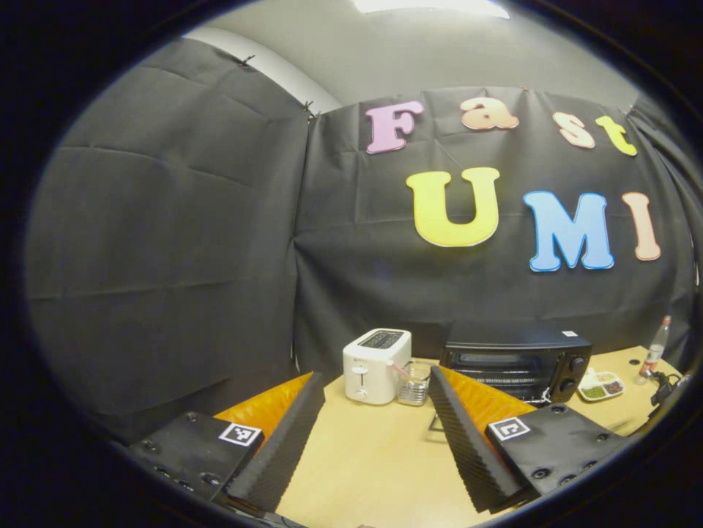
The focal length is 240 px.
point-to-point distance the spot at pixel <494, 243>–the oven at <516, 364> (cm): 46
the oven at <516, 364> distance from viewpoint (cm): 48
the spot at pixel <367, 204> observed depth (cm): 93
